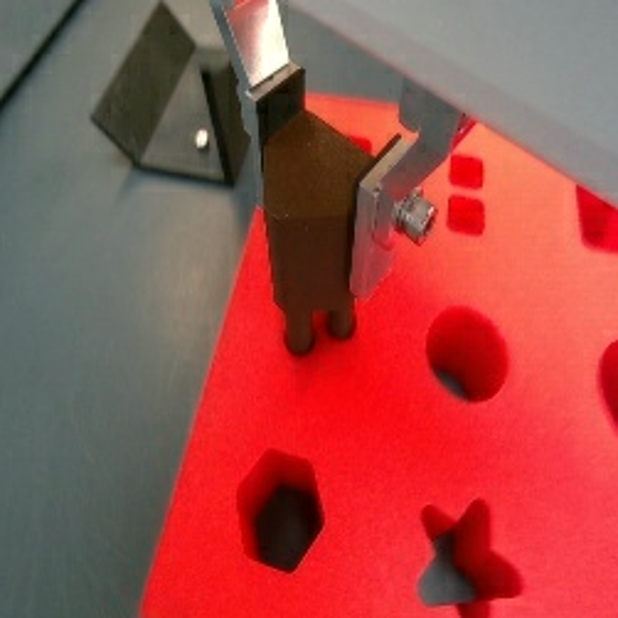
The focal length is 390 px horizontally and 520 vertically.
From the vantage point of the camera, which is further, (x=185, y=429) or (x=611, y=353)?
(x=185, y=429)

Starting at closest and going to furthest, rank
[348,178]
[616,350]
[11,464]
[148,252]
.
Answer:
[348,178], [616,350], [11,464], [148,252]

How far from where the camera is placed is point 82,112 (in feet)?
1.090

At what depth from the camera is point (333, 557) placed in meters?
0.143

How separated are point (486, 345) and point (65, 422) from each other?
9.25 inches

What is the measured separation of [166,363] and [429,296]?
0.156 meters

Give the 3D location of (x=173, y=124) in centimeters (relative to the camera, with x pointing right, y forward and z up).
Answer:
(-11.1, 31.1, 11.3)

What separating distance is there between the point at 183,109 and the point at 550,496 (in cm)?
31.6

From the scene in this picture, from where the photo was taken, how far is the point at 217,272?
259 millimetres

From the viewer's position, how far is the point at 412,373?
0.564 feet

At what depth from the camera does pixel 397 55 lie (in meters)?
0.077

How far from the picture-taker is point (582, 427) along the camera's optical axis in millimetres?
160

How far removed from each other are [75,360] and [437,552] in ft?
0.736

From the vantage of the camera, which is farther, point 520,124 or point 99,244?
point 99,244

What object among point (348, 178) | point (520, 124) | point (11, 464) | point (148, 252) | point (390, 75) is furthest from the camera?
point (390, 75)

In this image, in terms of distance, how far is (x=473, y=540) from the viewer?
0.518 ft

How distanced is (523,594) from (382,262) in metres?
0.102

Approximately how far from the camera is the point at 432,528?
15.9cm

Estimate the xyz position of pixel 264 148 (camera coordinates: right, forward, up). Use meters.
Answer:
(-0.016, 0.141, 0.044)

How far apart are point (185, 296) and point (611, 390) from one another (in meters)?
0.240

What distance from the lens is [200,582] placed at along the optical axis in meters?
0.141

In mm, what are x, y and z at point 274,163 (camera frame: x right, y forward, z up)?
(-12, 136, 39)
